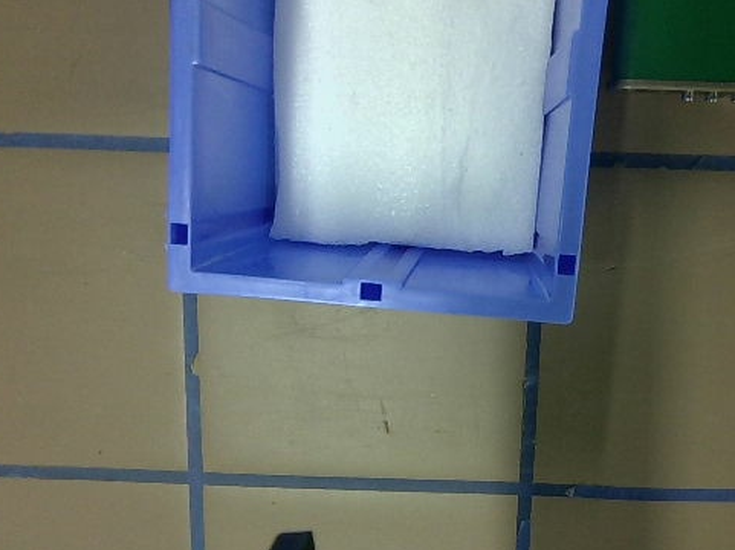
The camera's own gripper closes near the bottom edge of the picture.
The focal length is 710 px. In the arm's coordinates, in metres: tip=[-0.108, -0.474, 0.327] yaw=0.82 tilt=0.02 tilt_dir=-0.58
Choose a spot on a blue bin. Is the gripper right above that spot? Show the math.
Blue bin: pixel (225, 252)
Where the gripper would land: (491, 309)
Gap right in the picture ≈ -0.147 m
Gap up in the picture ≈ 0.050 m
Picture right, in the arm's axes = (cos(yaw), sin(yaw)) = (cos(0.82), sin(0.82)) = (0.682, 0.731)
Picture up, in the arm's axes = (-sin(yaw), cos(yaw)) = (-0.731, 0.682)
Move = gap right × picture right + gap up × picture up = -0.147 × (0.682, 0.731) + 0.050 × (-0.731, 0.682) = (-0.137, -0.073) m
Goal = tip + move = (-0.108, -0.474) + (-0.137, -0.073) = (-0.245, -0.547) m
Length of the move = √((-0.137)² + (-0.073)²) = 0.155 m
Lined up (within 0.02 m)? 0.155 ≥ 0.02, so no
